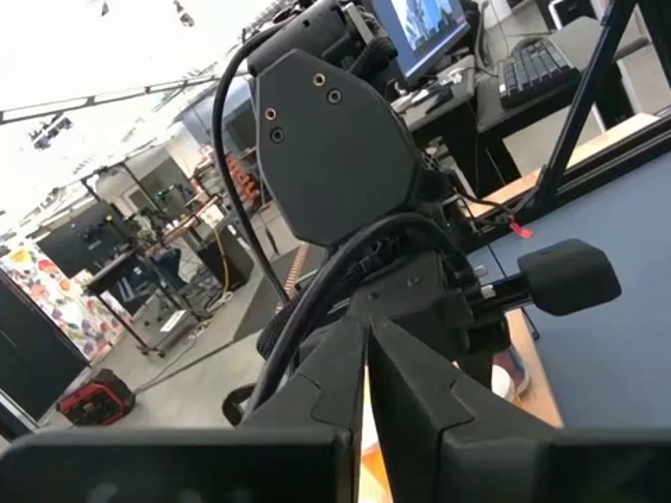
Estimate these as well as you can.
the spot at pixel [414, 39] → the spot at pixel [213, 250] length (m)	3.6
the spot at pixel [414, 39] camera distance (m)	1.0
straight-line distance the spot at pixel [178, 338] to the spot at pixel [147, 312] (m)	0.4
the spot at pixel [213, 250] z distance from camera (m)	4.2
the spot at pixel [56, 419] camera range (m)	3.8
